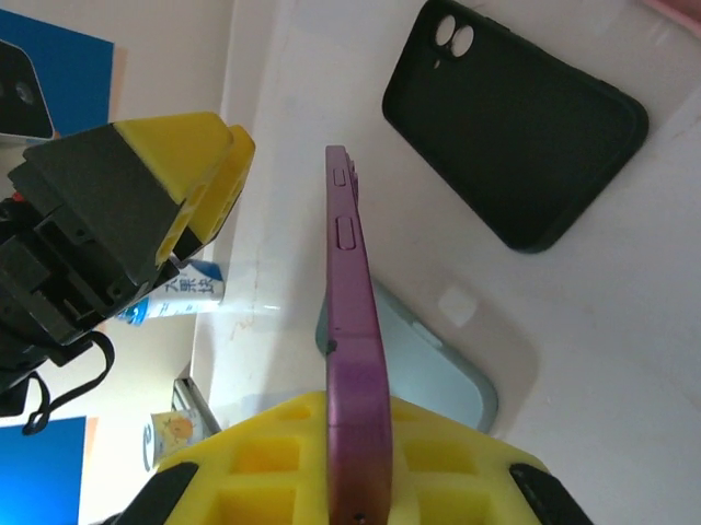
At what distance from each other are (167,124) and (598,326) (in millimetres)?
184

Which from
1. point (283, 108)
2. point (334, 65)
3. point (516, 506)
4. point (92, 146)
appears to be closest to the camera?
point (516, 506)

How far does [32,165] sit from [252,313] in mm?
321

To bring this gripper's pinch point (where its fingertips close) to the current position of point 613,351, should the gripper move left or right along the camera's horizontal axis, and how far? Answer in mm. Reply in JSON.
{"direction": "right", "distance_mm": 101}

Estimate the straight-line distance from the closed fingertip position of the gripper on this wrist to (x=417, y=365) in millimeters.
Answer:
163

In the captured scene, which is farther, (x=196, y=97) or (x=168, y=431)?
(x=196, y=97)

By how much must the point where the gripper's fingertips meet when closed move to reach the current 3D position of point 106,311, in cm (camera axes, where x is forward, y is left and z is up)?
(7.3, 9.6, 1.5)

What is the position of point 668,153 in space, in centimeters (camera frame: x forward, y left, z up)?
(15.3, -11.5, 3.9)

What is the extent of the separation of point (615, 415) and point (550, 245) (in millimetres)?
71

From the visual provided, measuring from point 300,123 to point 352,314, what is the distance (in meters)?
0.349

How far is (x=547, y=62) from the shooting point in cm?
19.1

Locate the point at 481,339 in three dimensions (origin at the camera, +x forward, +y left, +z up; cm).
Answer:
(21.5, -6.7, -3.9)

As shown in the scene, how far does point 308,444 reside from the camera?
0.232 feet

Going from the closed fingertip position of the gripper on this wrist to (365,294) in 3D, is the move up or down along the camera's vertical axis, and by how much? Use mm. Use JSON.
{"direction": "up", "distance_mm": 28}

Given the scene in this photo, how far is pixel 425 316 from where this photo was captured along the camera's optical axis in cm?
24.8

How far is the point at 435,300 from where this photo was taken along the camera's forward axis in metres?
0.242

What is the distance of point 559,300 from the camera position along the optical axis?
7.22 inches

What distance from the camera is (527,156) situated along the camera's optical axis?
0.645 feet

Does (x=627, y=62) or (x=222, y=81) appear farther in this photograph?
(x=222, y=81)

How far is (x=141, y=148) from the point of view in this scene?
0.152m

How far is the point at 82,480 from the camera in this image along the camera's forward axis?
2.166 feet

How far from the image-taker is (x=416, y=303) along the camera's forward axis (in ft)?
0.836

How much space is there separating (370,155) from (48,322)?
21.2 centimetres

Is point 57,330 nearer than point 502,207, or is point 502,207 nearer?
point 57,330

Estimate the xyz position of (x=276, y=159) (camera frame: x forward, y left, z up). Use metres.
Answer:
(0.430, 0.072, 0.103)

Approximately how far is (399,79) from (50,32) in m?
0.511

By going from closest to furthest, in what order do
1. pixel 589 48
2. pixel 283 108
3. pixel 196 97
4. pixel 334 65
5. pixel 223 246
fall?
pixel 589 48 < pixel 334 65 < pixel 283 108 < pixel 223 246 < pixel 196 97
